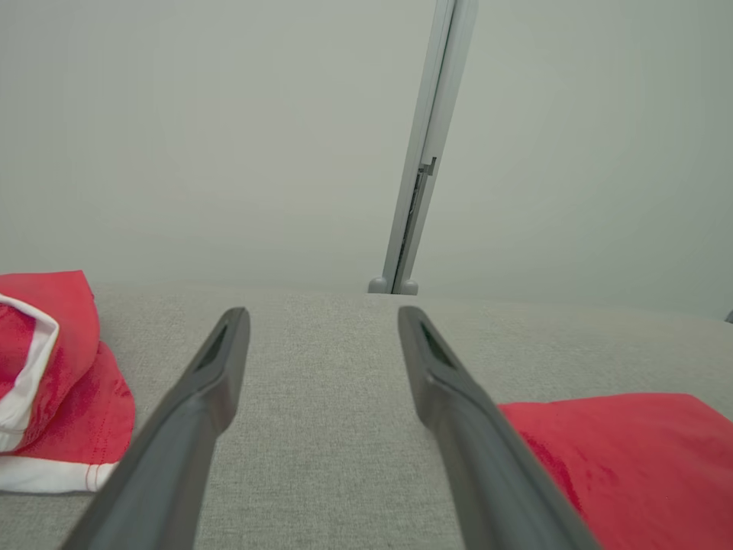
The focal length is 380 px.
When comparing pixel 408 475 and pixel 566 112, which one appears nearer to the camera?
pixel 408 475

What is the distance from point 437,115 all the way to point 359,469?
2.089 ft

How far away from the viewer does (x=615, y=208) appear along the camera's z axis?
85.7 centimetres

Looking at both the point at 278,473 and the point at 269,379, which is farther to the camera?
the point at 269,379

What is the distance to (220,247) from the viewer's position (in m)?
0.73

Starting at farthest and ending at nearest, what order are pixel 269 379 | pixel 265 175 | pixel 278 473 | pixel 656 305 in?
pixel 656 305 → pixel 265 175 → pixel 269 379 → pixel 278 473

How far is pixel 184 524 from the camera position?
0.06 metres

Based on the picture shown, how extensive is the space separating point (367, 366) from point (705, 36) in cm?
92.2

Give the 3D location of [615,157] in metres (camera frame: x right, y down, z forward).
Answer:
(0.507, -0.240, 0.802)

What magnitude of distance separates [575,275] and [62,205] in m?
1.08

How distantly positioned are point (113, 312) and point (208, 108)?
0.42 metres

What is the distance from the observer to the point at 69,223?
645 mm

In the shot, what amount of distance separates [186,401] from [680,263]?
3.913 ft

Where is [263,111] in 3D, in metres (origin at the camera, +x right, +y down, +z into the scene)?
(-0.178, -0.282, 0.633)

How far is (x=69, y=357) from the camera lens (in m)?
0.19

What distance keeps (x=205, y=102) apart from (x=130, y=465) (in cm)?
67.8

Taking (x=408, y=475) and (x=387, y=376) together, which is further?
(x=387, y=376)

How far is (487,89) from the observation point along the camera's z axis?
697 mm

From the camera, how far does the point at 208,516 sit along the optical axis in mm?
193

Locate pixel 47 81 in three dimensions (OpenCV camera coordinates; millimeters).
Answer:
(-508, -310, 537)

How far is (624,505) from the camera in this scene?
21.8cm

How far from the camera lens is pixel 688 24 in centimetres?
70.5

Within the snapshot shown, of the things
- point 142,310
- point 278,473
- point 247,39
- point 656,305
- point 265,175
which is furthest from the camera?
point 656,305
